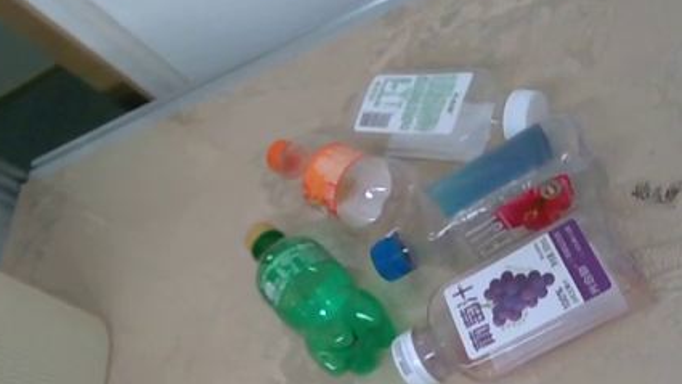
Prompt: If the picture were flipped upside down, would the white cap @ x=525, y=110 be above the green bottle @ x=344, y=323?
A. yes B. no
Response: B. no

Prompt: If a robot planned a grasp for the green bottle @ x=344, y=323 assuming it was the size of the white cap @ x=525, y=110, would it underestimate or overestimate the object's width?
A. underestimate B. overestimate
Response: A. underestimate

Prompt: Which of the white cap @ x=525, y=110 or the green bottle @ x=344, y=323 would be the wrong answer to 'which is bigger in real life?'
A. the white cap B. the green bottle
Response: A. the white cap

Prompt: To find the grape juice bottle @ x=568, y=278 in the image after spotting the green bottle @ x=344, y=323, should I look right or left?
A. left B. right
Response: B. right

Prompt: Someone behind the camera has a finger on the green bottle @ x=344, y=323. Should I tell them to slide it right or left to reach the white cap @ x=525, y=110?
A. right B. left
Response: A. right

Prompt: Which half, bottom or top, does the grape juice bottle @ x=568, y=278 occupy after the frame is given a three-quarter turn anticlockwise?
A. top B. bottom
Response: B. bottom

